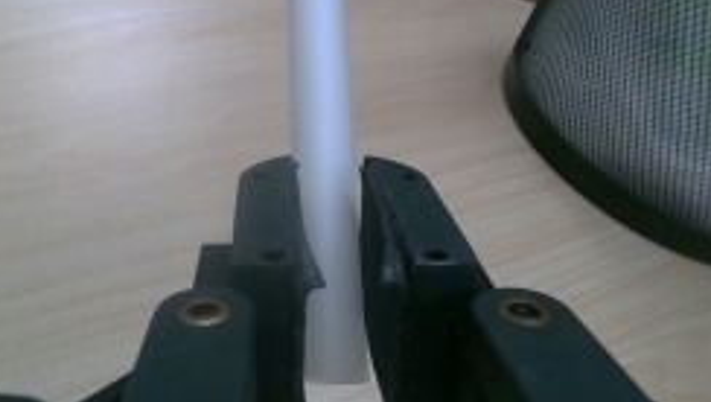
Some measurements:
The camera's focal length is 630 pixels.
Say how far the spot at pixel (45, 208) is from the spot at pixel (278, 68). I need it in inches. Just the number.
5.6
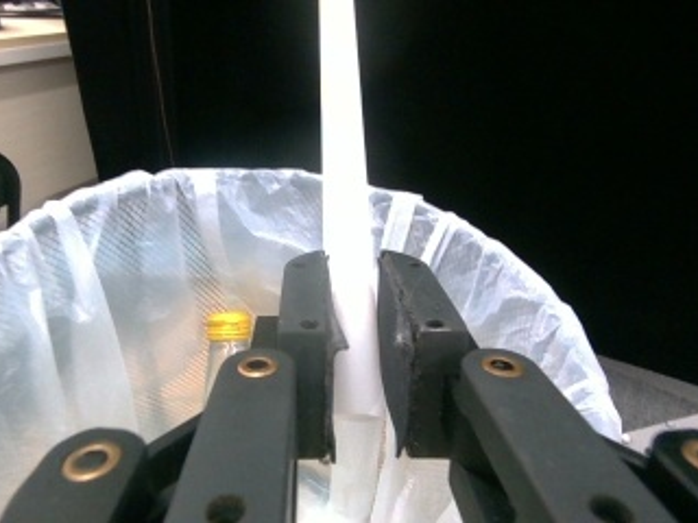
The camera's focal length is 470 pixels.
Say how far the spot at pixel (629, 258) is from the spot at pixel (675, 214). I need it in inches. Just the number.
4.0
